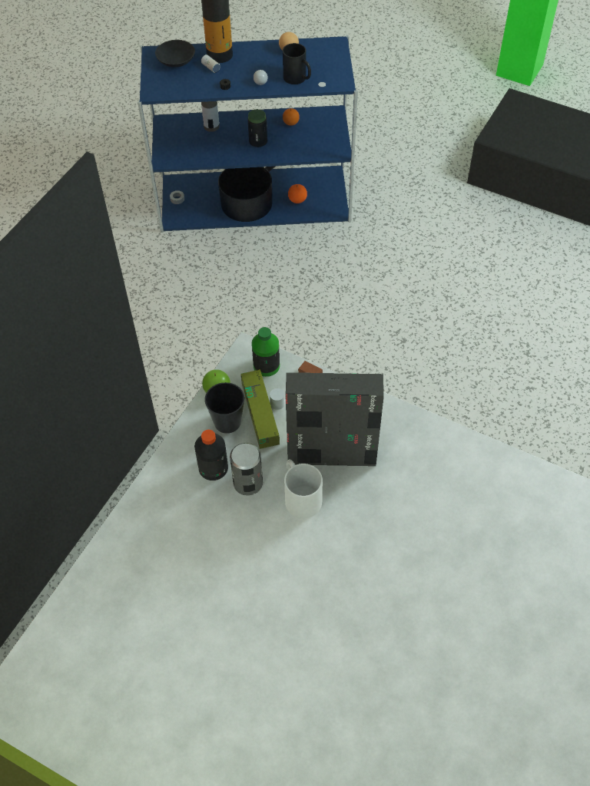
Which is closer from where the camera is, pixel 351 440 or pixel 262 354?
pixel 351 440

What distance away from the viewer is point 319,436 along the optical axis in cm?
208.1

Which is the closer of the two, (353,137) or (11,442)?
(11,442)

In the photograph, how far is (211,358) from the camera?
327.5cm

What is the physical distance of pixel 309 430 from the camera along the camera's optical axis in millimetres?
2064

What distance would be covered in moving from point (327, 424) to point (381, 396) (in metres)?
0.152

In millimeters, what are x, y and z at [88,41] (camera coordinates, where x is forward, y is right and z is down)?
(4283, -912, -1557)

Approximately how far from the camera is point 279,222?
361.7 cm

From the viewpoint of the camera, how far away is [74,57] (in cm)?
421.5

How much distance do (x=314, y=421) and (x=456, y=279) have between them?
1.594m

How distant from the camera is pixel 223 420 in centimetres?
217.0

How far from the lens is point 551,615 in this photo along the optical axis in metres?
1.973

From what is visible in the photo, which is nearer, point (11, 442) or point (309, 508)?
point (309, 508)

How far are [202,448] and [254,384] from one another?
251mm

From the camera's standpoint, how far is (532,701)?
1874 millimetres

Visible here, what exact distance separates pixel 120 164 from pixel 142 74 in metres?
0.661

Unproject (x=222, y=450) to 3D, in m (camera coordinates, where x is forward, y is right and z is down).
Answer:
(2.093, -0.157, 0.125)
